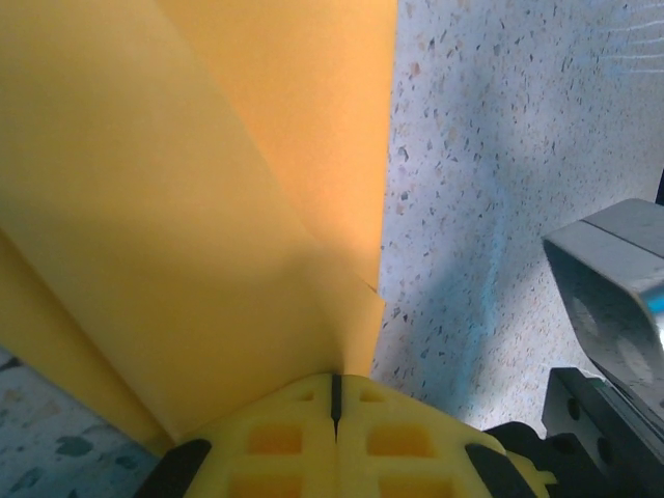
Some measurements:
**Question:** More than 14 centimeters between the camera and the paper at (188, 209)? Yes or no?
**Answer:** no

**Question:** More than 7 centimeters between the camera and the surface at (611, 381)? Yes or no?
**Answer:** yes

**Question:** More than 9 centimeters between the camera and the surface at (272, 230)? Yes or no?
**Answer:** no

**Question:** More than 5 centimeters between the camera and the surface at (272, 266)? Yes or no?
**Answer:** yes

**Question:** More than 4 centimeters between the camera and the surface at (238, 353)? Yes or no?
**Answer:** yes

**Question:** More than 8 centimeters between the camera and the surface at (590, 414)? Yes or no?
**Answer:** yes

